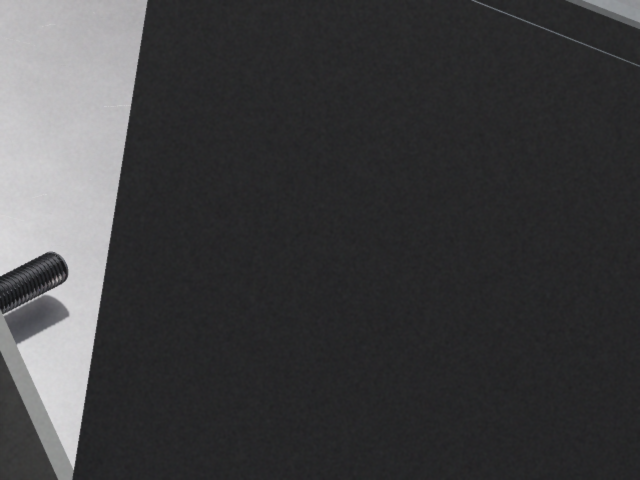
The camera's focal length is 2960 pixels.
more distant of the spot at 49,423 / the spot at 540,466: the spot at 49,423
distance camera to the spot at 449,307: 68.4cm
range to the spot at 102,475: 75.8cm
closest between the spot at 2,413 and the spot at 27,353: the spot at 2,413
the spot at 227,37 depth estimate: 68.9cm
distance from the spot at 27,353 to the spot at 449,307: 62.2cm
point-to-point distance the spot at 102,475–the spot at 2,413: 30.6cm
